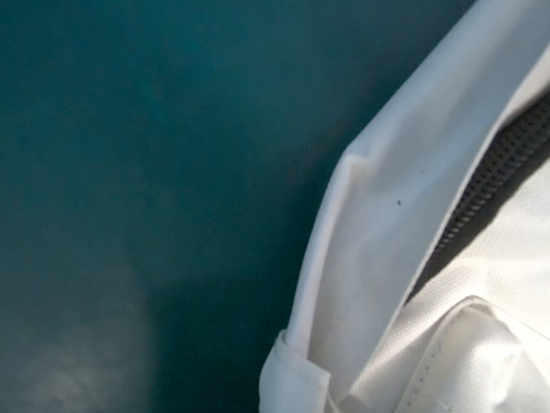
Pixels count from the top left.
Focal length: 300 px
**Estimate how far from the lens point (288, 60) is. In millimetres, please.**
around 98 millimetres

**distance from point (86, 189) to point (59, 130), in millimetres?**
around 16 millimetres

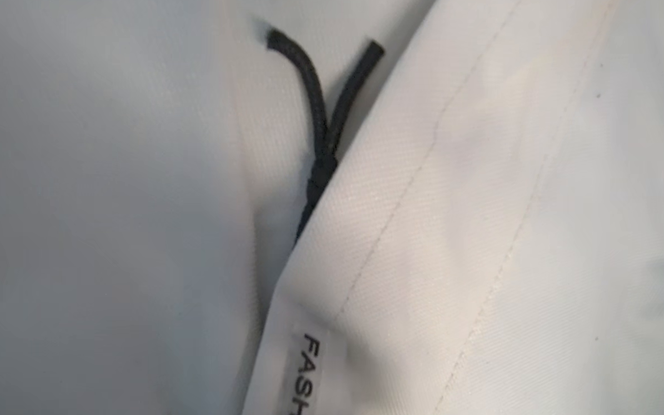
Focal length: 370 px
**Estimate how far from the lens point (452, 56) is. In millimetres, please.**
around 135 millimetres

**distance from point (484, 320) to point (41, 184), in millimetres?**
around 141 millimetres

